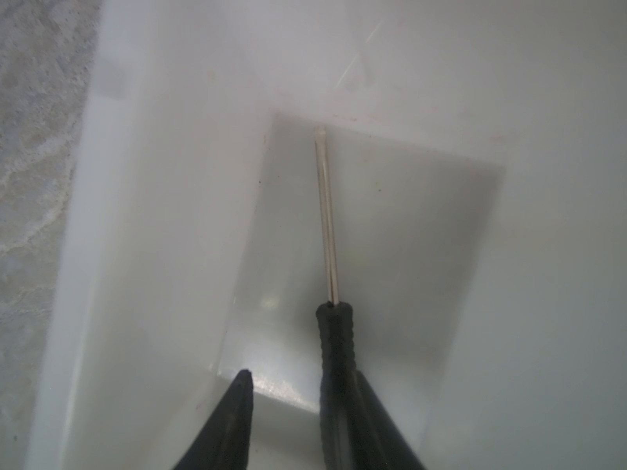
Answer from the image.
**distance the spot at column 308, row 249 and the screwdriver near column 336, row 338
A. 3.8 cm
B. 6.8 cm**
A. 3.8 cm

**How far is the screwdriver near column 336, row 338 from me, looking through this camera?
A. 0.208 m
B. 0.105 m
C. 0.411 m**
B. 0.105 m

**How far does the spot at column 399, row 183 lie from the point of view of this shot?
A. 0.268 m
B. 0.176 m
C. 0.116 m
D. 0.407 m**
C. 0.116 m

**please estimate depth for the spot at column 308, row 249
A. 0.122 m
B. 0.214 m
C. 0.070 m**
A. 0.122 m

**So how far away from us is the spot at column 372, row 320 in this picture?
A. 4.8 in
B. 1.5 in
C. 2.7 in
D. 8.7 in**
A. 4.8 in

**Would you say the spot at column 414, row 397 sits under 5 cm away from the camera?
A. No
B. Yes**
A. No

